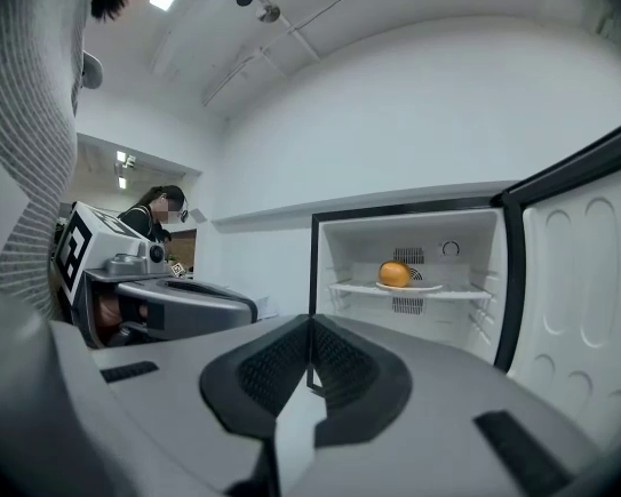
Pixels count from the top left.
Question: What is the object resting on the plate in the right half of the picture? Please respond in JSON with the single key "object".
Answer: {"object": "orange"}

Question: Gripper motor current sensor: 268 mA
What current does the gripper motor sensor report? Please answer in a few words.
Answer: 268 mA

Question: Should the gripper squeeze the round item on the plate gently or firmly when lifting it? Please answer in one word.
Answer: Gently

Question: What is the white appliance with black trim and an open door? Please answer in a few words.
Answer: A small refrigerator

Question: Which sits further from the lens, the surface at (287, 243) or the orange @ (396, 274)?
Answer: surface at (287, 243)

